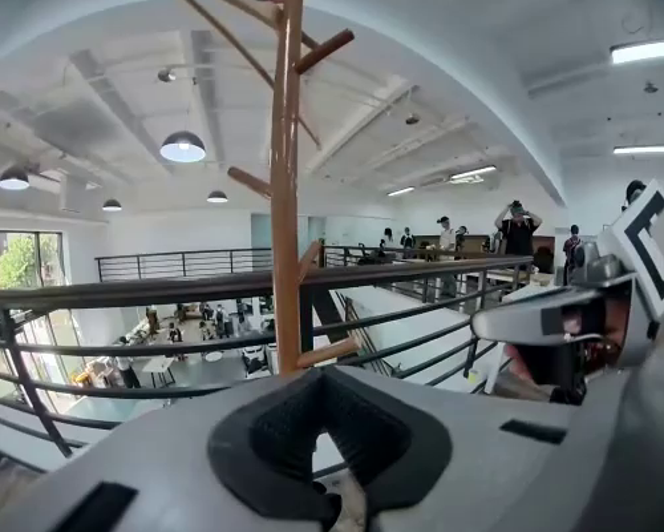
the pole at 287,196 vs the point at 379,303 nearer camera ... the pole at 287,196
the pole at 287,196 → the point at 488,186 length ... 705 cm
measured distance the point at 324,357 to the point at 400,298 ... 405 cm
